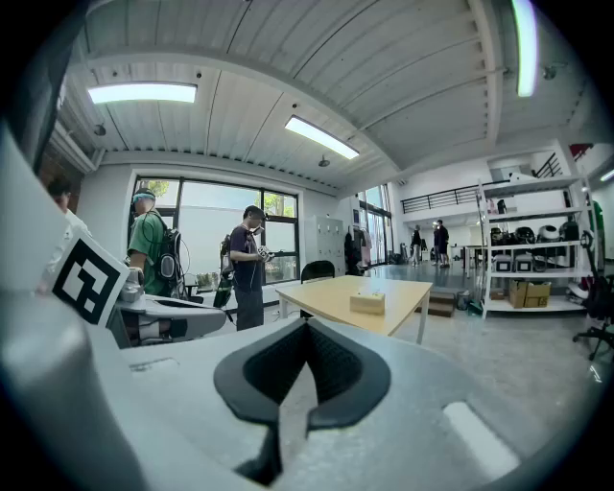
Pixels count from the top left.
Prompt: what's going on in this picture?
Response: it's a fisheye view past a dark gripper into a bright workshop-like room, where a few people are standing around near a table and some shelves.

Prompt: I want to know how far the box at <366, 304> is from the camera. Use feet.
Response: 2.1 feet

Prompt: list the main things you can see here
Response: a gripper, a light wooden table with a small block-like object on it, a black chair, metal shelves, cardboard boxes, a black and white marker, windows, ceiling lights and several people.

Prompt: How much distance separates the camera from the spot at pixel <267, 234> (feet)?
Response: 9.8 feet

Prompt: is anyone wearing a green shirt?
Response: yes, a person on the left

